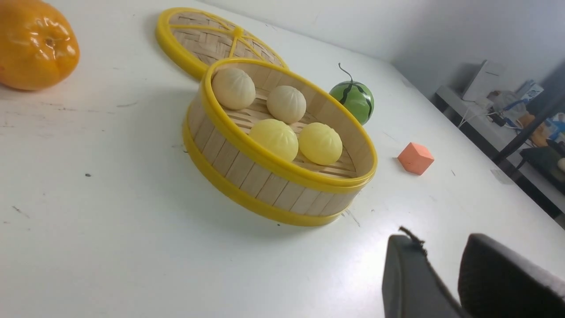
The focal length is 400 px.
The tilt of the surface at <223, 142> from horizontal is 88°.
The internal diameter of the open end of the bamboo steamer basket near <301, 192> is 204 mm.
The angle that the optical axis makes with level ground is 31°.
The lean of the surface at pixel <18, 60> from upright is 5°.
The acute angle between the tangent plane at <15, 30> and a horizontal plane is 50°.
